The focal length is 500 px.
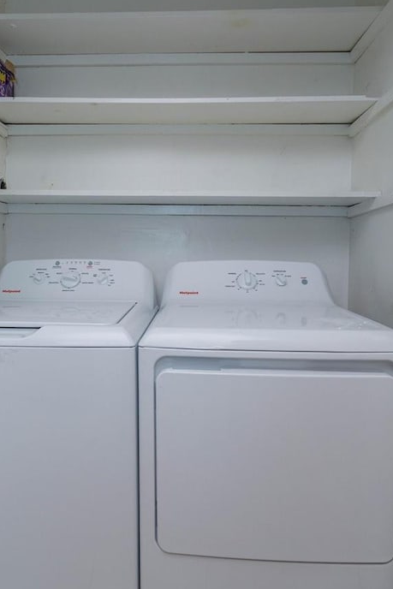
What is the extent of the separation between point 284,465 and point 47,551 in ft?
2.14

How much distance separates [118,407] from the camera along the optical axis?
1256 mm

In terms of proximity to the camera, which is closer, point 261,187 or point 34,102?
point 34,102

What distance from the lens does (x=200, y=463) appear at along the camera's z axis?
4.17 feet

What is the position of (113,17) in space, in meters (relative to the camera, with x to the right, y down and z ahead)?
(-0.30, -0.98, 1.75)

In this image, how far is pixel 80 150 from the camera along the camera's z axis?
2.12 m

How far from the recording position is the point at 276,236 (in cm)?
215

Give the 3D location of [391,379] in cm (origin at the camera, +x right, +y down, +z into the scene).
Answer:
(49, 21, 126)

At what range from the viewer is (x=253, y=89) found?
2099 millimetres

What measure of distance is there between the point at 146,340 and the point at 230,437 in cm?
33

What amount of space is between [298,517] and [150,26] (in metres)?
1.69

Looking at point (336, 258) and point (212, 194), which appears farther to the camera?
point (336, 258)

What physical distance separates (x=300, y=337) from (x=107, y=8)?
1.69m

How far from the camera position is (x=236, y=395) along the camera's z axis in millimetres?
1261

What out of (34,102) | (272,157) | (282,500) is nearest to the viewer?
(282,500)

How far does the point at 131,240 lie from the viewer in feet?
7.02

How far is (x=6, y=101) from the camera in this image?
1.76 meters

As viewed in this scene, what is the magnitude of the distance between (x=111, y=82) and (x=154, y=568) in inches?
71.6

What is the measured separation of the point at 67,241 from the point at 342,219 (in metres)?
1.19

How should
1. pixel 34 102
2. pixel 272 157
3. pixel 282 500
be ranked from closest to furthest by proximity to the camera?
pixel 282 500, pixel 34 102, pixel 272 157

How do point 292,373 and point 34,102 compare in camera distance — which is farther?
point 34,102

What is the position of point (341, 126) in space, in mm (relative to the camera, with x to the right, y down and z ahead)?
(600, -700, 2085)

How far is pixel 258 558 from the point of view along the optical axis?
1.28 m
